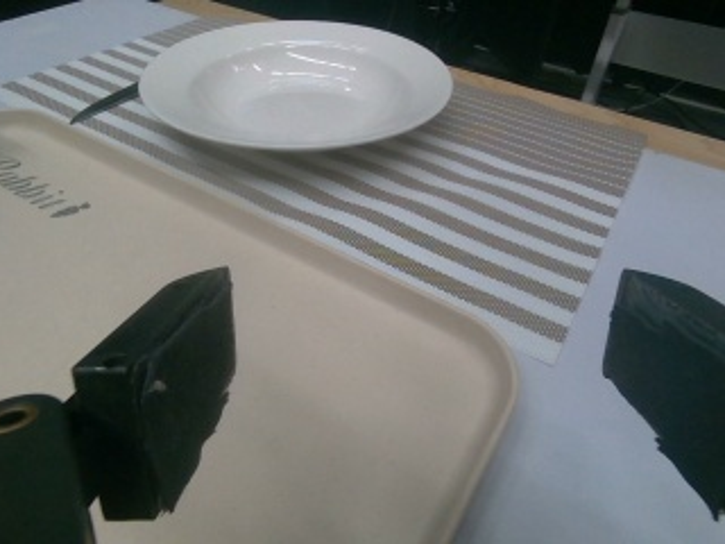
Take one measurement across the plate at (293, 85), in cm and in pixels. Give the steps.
Physical size ≈ 20.7 cm
Edge pixels: (141, 85), (451, 85)
Size in the image = 451 - 141 = 310 px
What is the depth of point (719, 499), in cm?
6.9
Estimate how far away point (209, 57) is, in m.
0.376
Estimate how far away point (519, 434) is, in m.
0.192
